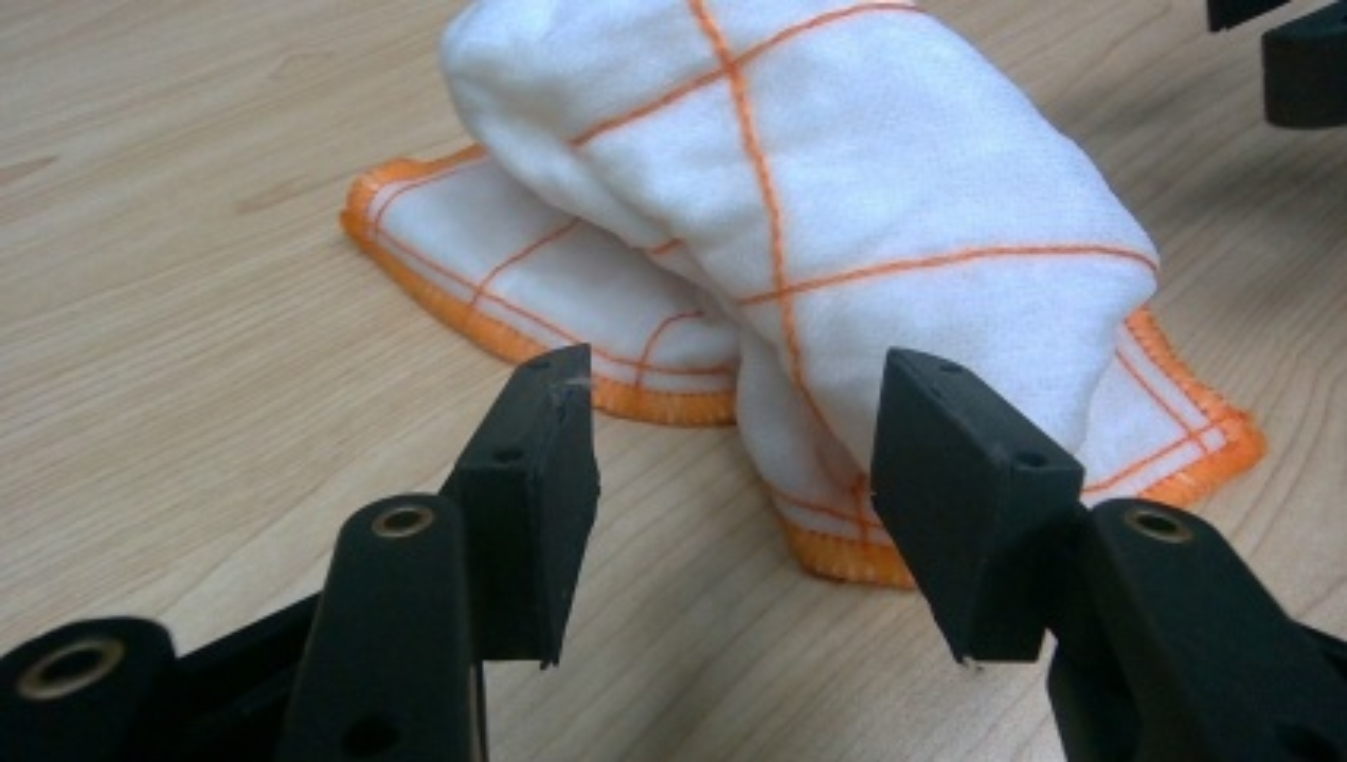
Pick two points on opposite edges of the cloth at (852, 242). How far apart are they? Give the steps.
Actual span: about 7.8 cm
Opposite edges: (734, 417), (979, 58)
Apparent span = sqrt((979 - 734)^2 + (417 - 58)^2) = 435 px
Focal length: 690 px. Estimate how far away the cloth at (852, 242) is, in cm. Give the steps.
Depth = focal length * actual span / apparent span = 690 * 7.8 / 435 = 12.4 cm
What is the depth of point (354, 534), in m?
0.07
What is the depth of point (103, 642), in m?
0.06
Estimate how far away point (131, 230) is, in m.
0.18
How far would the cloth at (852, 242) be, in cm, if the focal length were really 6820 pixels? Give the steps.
Depth = focal length * actual span / apparent span = 6820 * 7.8 / 435 = 122.3 cm
